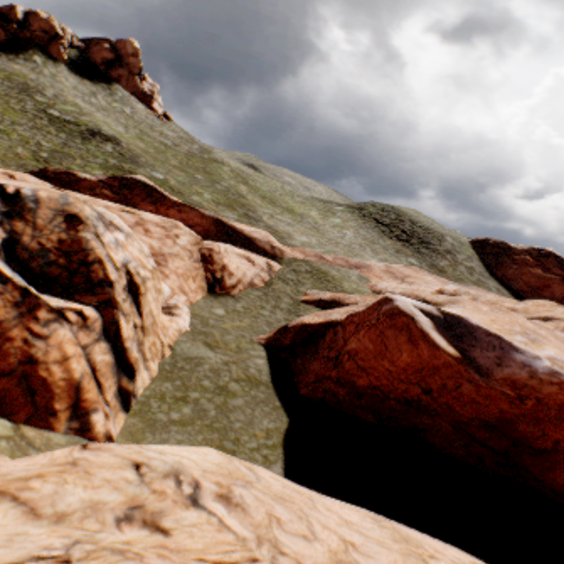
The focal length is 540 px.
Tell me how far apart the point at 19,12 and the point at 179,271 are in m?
50.4

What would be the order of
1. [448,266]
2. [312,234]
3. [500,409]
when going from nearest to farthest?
[500,409], [312,234], [448,266]

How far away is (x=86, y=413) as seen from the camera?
695 inches

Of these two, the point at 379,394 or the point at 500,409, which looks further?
the point at 379,394

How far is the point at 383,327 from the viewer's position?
21783mm

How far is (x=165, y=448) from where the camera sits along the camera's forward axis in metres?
14.9

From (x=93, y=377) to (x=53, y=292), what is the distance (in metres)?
3.11

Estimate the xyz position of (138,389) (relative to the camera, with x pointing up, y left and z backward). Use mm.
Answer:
(-3713, 4996, -20888)

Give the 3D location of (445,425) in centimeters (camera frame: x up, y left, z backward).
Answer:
(-573, -676, -2231)

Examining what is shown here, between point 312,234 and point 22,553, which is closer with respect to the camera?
point 22,553

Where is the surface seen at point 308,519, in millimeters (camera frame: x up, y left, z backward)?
(-5500, -740, -13629)

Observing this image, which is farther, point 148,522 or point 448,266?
point 448,266

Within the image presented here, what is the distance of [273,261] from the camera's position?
3842cm

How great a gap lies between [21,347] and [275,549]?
30.2ft

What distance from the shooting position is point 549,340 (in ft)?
76.4

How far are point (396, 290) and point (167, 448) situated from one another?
88.7 feet

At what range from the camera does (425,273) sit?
48.5 metres

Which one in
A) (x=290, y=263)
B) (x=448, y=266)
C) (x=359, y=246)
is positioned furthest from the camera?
(x=448, y=266)

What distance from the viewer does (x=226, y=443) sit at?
64.7ft

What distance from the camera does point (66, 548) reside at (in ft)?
34.3

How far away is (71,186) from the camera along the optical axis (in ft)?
124

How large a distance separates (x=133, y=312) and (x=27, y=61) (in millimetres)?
50664

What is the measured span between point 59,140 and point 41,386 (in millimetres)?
35385
